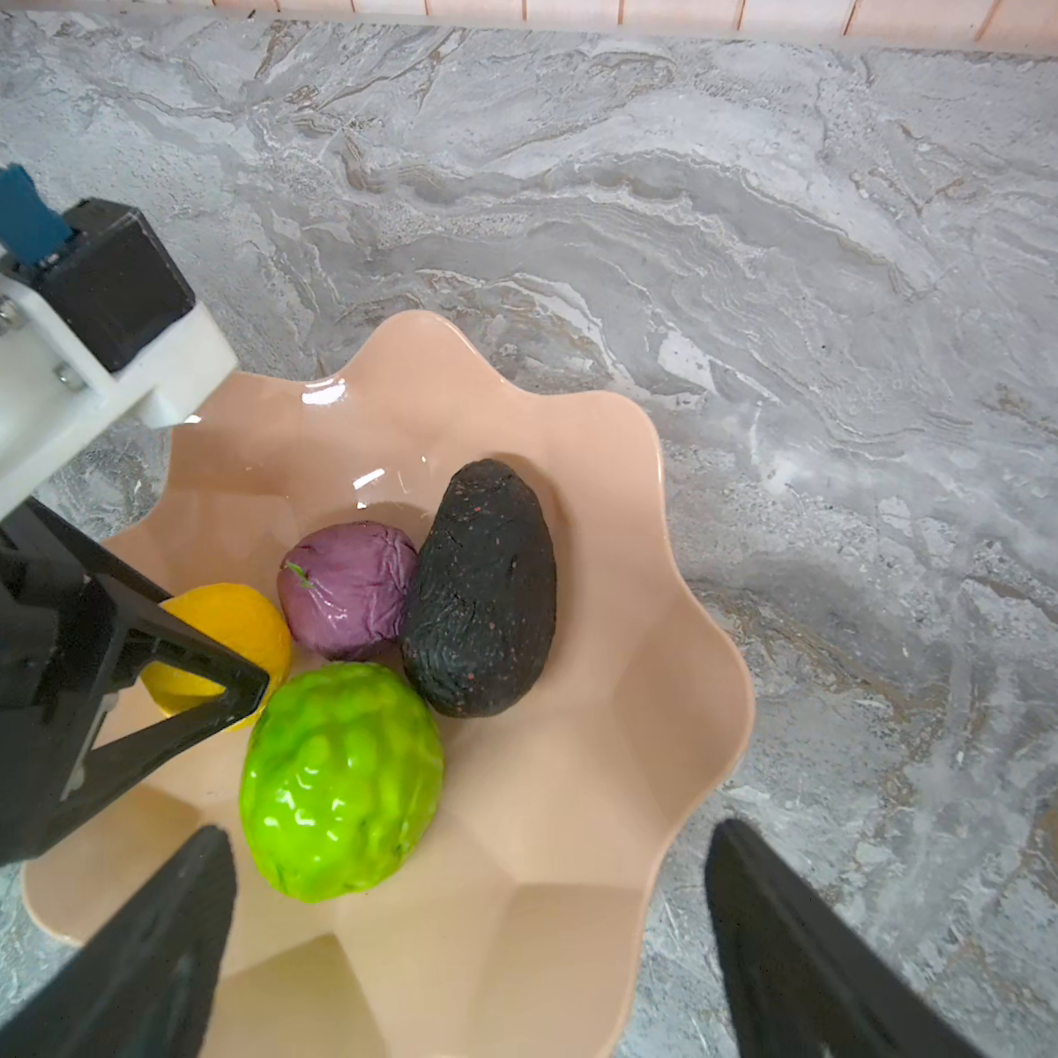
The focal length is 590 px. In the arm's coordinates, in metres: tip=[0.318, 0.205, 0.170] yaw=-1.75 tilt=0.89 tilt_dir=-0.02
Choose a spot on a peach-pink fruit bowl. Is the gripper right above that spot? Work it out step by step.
Peach-pink fruit bowl: pixel (572, 825)
Spot straight below the gripper: (528, 817)
Offset right in the image ≈ 0.016 m
Offset up in the image ≈ -0.002 m
Image right, in the arm's axes = (cos(yaw), sin(yaw)) = (cos(-1.75), sin(-1.75)) = (-0.178, -0.984)
Image up, in the arm's axes = (-sin(yaw), cos(yaw)) = (0.984, -0.178)
Move = offset right × image right + offset up × image up = 0.016 × (-0.178, -0.984) + (-0.002) × (0.984, -0.178) = (-0.005, -0.015) m
Goal = tip + move = (0.318, 0.205) + (-0.005, -0.015) = (0.313, 0.190) m
Distance to move = √((-0.005)² + (-0.015)²) = 0.016 m
Lined up (within 0.02 m)? 0.016 < 0.02, so yes
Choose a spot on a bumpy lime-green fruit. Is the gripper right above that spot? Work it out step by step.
Bumpy lime-green fruit: pixel (339, 778)
Spot straight below the gripper: (528, 817)
Offset right in the image ≈ -0.052 m
Offset up in the image ≈ 0.012 m
Image right, in the arm's axes = (cos(yaw), sin(yaw)) = (cos(-1.75), sin(-1.75)) = (-0.178, -0.984)
Image up, in the arm's axes = (-sin(yaw), cos(yaw)) = (0.984, -0.178)
Move = offset right × image right + offset up × image up = -0.052 × (-0.178, -0.984) + 0.012 × (0.984, -0.178) = (0.021, 0.049) m
Goal = tip + move = (0.318, 0.205) + (0.021, 0.049) = (0.339, 0.254) m
Distance to move = √(0.021² + 0.049²) = 0.053 m
Lined up (within 0.02 m)? 0.053 ≥ 0.02, so no
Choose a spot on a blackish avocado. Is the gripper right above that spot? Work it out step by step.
Blackish avocado: pixel (482, 587)
Spot straight below the gripper: (528, 817)
Offset right in the image ≈ -0.010 m
Offset up in the image ≈ 0.069 m
Image right, in the arm's axes = (cos(yaw), sin(yaw)) = (cos(-1.75), sin(-1.75)) = (-0.178, -0.984)
Image up, in the arm's axes = (-sin(yaw), cos(yaw)) = (0.984, -0.178)
Move = offset right × image right + offset up × image up = -0.010 × (-0.178, -0.984) + 0.069 × (0.984, -0.178) = (0.070, -0.002) m
Goal = tip + move = (0.318, 0.205) + (0.070, -0.002) = (0.388, 0.203) m
Distance to move = √(0.070² + (-0.002)²) = 0.070 m
Lined up (within 0.02 m)? 0.070 ≥ 0.02, so no
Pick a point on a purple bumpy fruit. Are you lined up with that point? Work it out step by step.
Purple bumpy fruit: pixel (347, 592)
Spot straight below the gripper: (528, 817)
Offset right in the image ≈ -0.061 m
Offset up in the image ≈ 0.072 m
Image right, in the arm's axes = (cos(yaw), sin(yaw)) = (cos(-1.75), sin(-1.75)) = (-0.178, -0.984)
Image up, in the arm's axes = (-sin(yaw), cos(yaw)) = (0.984, -0.178)
Move = offset right × image right + offset up × image up = -0.061 × (-0.178, -0.984) + 0.072 × (0.984, -0.178) = (0.082, 0.047) m
Goal = tip + move = (0.318, 0.205) + (0.082, 0.047) = (0.400, 0.252) m
Distance to move = √(0.082² + 0.047²) = 0.095 m
Lined up (within 0.02 m)? 0.095 ≥ 0.02, so no
